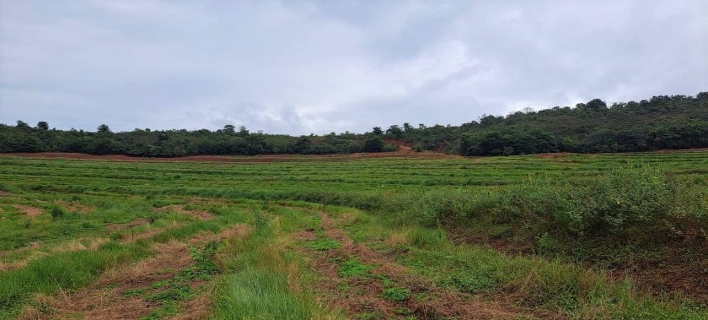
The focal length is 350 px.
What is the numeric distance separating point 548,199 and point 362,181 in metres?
27.0

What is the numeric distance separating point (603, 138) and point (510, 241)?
206ft

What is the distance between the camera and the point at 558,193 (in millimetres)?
9641

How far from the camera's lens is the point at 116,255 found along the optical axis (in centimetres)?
893

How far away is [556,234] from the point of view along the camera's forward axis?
872 cm

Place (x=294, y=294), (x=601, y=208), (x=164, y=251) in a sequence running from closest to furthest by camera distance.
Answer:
(x=294, y=294), (x=601, y=208), (x=164, y=251)

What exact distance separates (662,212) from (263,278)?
7840 mm

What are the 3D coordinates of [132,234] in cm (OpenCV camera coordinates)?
(-821, 275, 1294)

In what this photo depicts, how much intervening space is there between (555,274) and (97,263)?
963cm

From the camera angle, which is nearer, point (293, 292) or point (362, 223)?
point (293, 292)

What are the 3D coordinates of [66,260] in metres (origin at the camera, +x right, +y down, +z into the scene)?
(-6.40, 2.24, 7.76)

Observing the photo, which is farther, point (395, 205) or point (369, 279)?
point (395, 205)

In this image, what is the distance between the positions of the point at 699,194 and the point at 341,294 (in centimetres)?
783

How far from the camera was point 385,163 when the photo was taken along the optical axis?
2210 inches

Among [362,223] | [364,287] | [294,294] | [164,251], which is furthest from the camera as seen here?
[362,223]

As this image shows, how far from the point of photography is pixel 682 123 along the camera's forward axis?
5522 centimetres

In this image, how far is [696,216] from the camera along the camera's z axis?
6500mm

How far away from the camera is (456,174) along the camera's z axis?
37406mm

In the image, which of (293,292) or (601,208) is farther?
(601,208)

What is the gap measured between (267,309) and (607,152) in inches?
2656

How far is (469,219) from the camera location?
12.3m

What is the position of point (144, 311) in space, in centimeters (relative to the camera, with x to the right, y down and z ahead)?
(-338, 244, 564)

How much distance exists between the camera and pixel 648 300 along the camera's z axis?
5.05m
